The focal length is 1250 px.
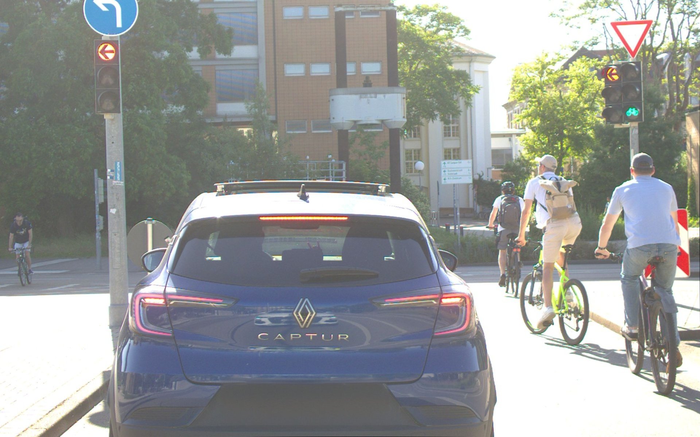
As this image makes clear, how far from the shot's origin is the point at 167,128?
2093 inches

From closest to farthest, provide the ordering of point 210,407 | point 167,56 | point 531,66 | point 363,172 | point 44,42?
point 210,407 → point 44,42 → point 167,56 → point 363,172 → point 531,66

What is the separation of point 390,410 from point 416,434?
0.49ft

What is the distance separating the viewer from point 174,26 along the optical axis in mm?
55506

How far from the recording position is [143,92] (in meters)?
53.1

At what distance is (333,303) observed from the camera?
5.37 meters

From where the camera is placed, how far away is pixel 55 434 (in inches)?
297

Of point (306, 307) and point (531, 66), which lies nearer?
point (306, 307)

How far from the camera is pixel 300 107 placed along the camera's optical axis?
79430 millimetres

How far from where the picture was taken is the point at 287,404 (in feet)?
17.8

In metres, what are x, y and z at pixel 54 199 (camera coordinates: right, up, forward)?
(-14.91, 0.74, 63.65)

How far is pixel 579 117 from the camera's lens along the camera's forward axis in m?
75.8

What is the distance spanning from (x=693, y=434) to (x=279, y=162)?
109 ft

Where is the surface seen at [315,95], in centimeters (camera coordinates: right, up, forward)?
(-201, 749, 7949)

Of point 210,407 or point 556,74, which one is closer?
point 210,407

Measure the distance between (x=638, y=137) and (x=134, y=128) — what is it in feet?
73.2

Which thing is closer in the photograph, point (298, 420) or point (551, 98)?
point (298, 420)

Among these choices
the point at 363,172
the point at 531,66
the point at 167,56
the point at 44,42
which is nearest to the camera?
the point at 44,42

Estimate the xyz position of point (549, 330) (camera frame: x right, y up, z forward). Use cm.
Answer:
(212, -121, 1313)

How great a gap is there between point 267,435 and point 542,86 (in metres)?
74.5

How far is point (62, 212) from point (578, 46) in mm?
29577

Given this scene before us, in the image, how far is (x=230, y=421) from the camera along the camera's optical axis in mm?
5377

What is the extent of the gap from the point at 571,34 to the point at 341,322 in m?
68.9
